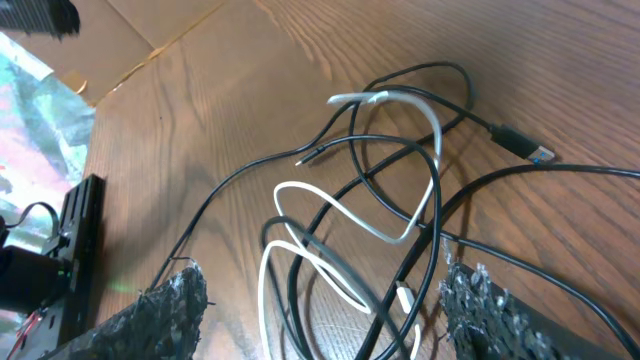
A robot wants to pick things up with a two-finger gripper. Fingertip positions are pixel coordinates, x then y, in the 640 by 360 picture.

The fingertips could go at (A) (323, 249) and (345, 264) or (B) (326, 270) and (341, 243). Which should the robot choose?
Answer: B

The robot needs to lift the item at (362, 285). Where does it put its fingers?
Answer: [[328, 275], [351, 249]]

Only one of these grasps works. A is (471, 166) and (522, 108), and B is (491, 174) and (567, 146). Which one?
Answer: A

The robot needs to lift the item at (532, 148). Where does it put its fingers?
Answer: [[479, 154], [551, 127]]

